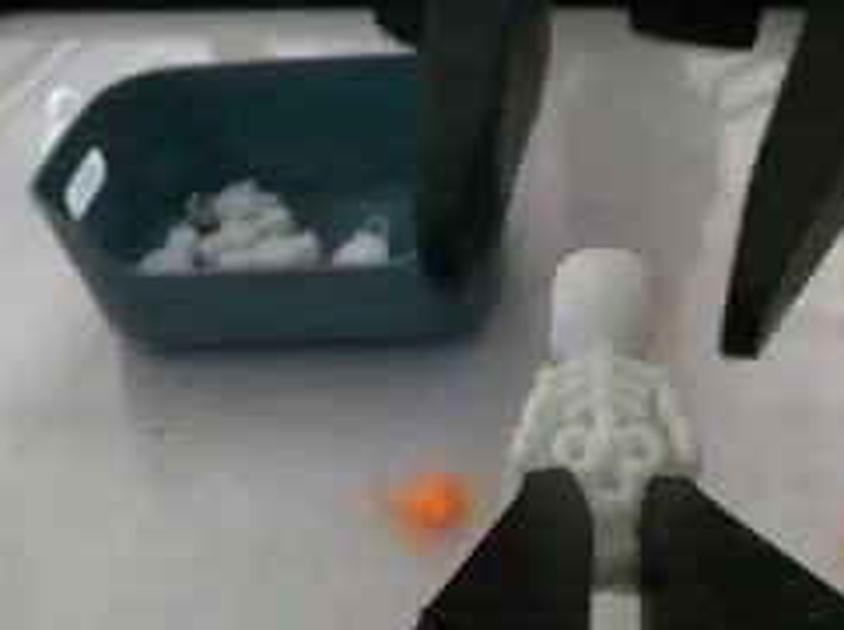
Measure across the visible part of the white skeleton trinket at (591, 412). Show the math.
Actual size ≈ 1.8 cm
Endpoints: (528, 396), (694, 439)
Apparent size = sqrt((694 - 528)^2 + (439 - 396)^2) = 171 px
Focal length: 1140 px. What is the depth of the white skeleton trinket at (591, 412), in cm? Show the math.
Distance from the camera = focal length * actual size / apparent size = 1140 * 1.8 / 171 = 12.0 cm
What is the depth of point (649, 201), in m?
0.431
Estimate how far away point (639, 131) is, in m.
0.473
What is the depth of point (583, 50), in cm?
53.6
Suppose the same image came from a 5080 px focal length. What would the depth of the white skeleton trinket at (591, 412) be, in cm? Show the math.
Distance from the camera = focal length * actual size / apparent size = 5080 * 1.8 / 171 = 53.5 cm
